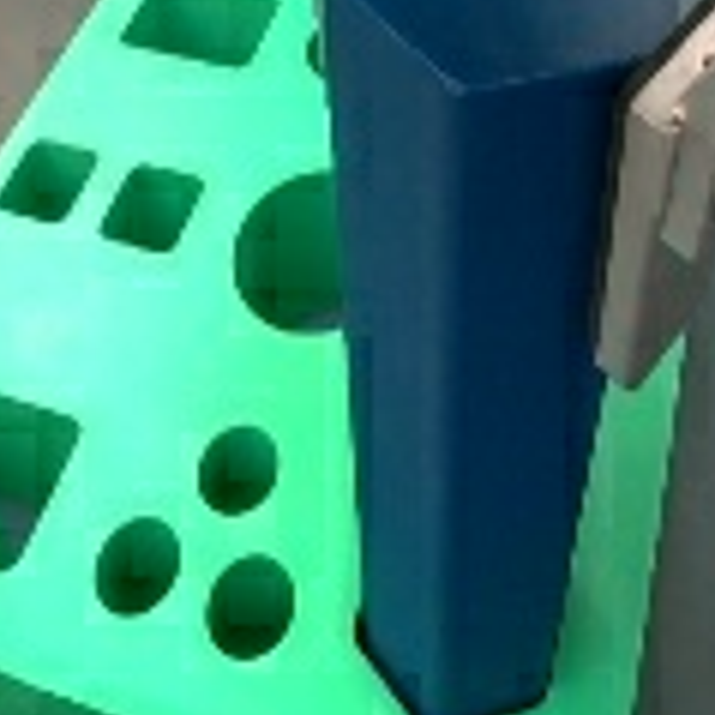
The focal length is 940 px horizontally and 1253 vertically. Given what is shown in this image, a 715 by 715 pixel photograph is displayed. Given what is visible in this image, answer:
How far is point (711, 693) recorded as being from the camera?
0.845 feet

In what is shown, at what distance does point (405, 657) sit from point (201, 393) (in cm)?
9.7

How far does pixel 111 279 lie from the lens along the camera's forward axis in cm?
29.5

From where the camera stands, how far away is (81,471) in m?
0.260

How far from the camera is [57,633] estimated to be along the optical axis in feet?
0.778

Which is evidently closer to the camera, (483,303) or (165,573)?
(483,303)

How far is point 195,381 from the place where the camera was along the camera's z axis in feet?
0.890

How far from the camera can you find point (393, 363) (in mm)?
151

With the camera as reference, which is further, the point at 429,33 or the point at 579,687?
the point at 579,687

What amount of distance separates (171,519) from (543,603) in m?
0.108

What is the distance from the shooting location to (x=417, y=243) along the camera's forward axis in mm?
131

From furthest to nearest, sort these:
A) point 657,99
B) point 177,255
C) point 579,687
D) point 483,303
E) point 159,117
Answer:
point 159,117 → point 177,255 → point 579,687 → point 483,303 → point 657,99

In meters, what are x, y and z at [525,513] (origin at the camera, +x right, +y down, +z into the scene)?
(0.030, 0.021, 0.164)

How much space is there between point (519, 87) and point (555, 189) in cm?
1.4

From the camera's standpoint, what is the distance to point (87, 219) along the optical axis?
31.0cm

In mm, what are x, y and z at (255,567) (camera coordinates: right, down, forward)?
(-26, 41, 244)

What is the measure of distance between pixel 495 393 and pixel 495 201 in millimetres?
30

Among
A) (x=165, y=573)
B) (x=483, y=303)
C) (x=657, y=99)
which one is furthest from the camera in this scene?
(x=165, y=573)

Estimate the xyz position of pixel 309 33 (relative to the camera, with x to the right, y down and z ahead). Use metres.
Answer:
(-0.017, -0.089, 0.347)

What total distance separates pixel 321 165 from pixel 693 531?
0.148m

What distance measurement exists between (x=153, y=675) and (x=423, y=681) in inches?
2.76

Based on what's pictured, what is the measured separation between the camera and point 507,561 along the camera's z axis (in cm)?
17.2

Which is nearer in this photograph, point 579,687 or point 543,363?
point 543,363
